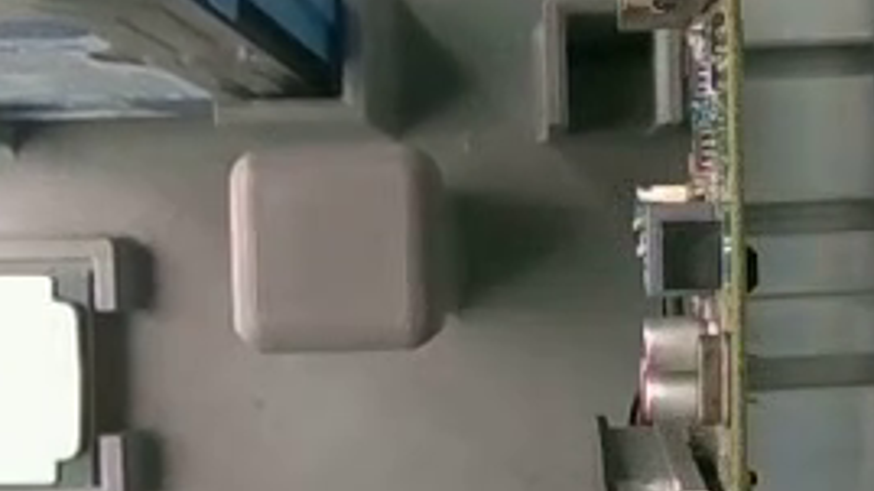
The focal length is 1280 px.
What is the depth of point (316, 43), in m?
0.270
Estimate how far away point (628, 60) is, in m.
0.289
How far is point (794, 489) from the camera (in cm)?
33.1
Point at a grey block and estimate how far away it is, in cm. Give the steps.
Pixel: (342, 258)
Edges: (232, 251), (449, 241)
Span in the image = √((449 - 232)² + (251 - 241)²) = 217 px
Actual span ≈ 3.1 cm
Distance from the camera = focal length · actual span / span in the image = 1280 · 3.1 / 217 = 18.3 cm
